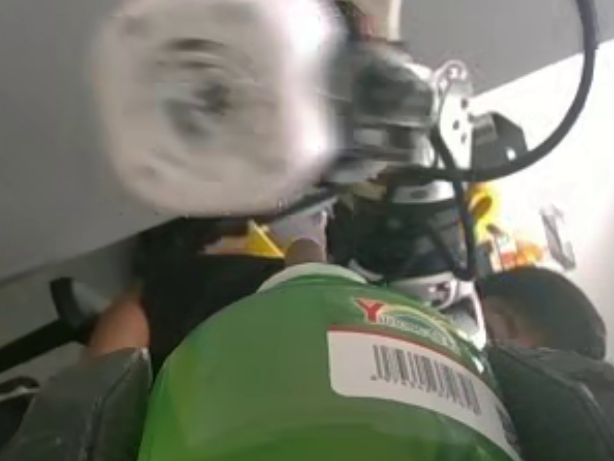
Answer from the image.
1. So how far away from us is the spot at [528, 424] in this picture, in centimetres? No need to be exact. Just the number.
8
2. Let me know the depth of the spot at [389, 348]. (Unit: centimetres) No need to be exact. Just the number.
8
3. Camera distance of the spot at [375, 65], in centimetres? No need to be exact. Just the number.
23
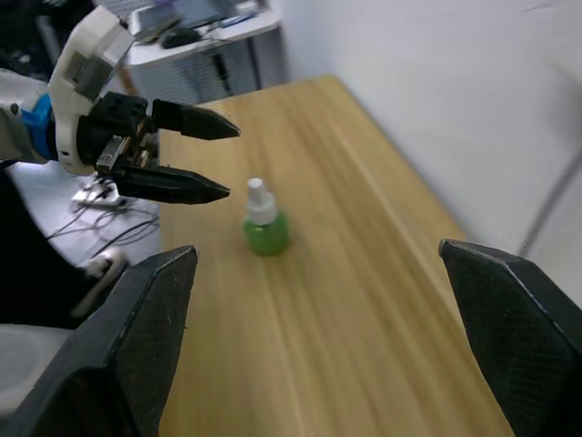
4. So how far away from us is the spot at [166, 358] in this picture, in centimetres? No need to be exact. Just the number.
8
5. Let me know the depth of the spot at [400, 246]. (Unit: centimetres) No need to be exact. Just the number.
33
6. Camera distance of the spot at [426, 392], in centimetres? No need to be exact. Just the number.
25
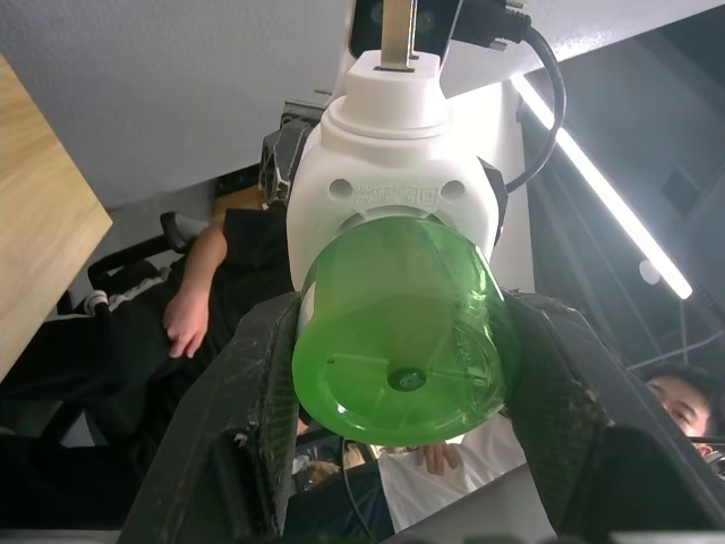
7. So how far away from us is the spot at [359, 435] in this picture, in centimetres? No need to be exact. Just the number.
9
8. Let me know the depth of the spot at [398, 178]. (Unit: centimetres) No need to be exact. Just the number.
10
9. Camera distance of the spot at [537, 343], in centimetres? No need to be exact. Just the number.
7
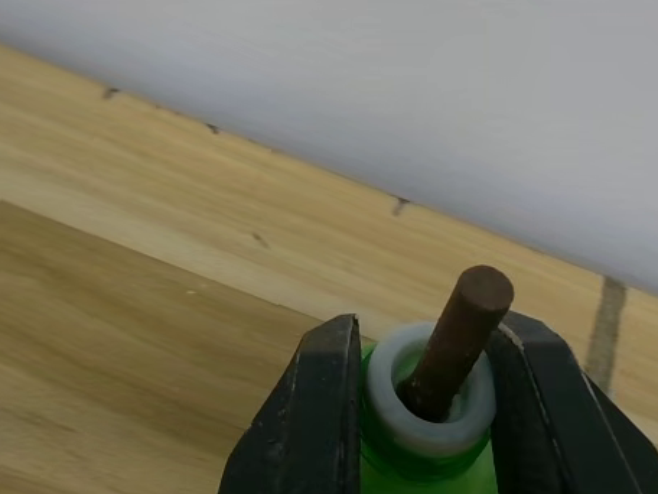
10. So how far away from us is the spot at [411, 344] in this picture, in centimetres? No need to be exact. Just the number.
8
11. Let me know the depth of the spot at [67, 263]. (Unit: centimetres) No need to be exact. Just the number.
16
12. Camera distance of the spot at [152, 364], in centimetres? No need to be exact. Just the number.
15
